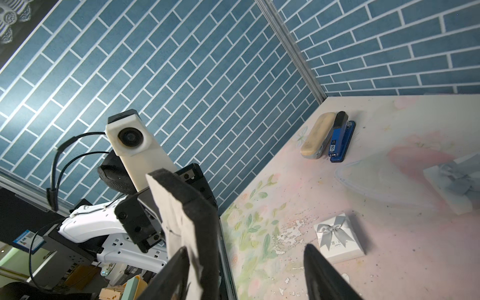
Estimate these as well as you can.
Is there more horizontal room between the bow at column 324, row 228 and the right edge of the photo than between it and the left edge? Answer: no
For the shortest reach from an image edge to the bow at column 324, row 228, should the arm enter from the right or left edge? Answer: right
